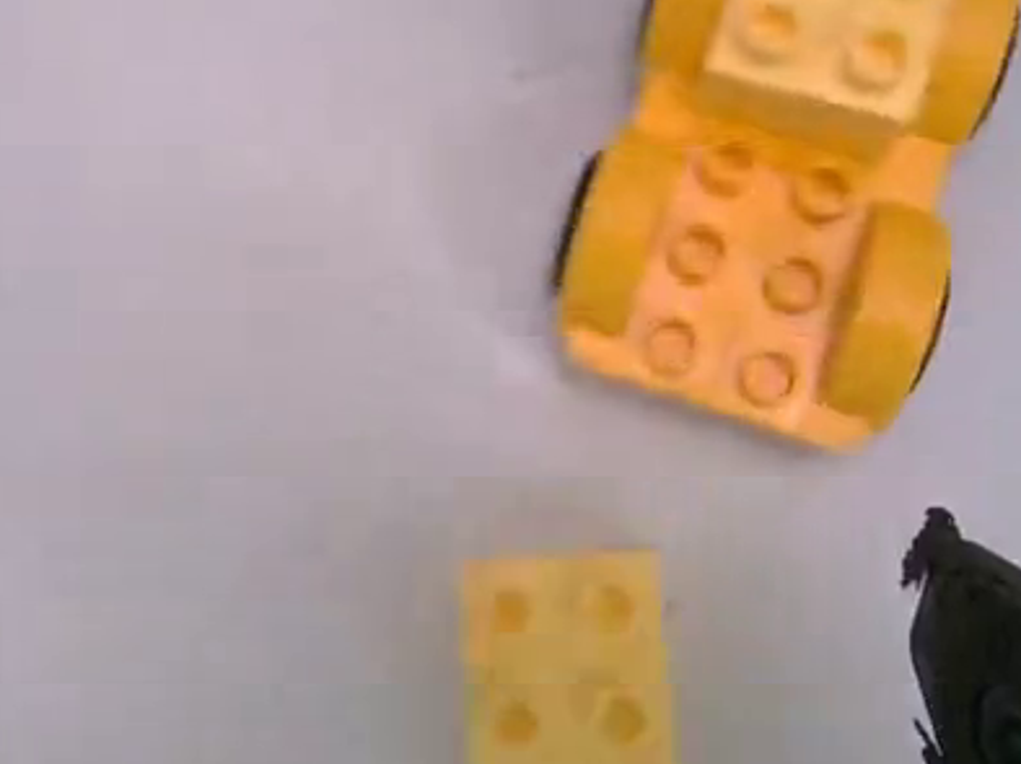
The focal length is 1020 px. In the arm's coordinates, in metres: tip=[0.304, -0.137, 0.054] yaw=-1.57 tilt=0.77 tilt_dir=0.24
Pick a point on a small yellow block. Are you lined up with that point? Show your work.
Small yellow block: pixel (571, 708)
Spot straight below the gripper: (533, 578)
Error right in the picture ~ 0.006 m
Error up in the picture ~ -0.018 m
Picture right, in the arm's axes = (cos(yaw), sin(yaw)) = (cos(-1.57), sin(-1.57)) = (0.001, -1.000)
Picture up, in the arm's axes = (-sin(yaw), cos(yaw)) = (1.000, 0.001)
Move = error right * picture right + error up * picture up = 0.006 * (0.001, -1.000) + (-0.018) * (1.000, 0.001) = (-0.018, -0.006) m
Goal = tip + move = (0.304, -0.137) + (-0.018, -0.006) = (0.286, -0.143) m
Length of the move = sqrt((-0.018)**2 + (-0.006)**2) = 0.019 m
Lined up (within 0.02 m)? 0.019 < 0.02, so yes
